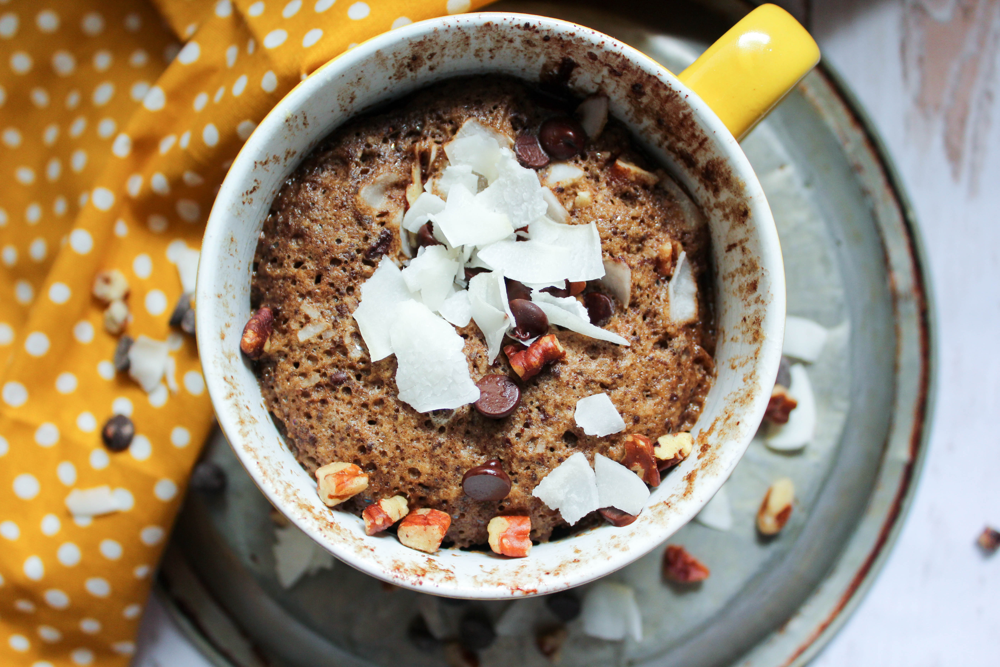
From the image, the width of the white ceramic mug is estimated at 10.2 centimetres.
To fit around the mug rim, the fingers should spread 10.0 centimetres.
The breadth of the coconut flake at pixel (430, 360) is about 1.3 centimetres.
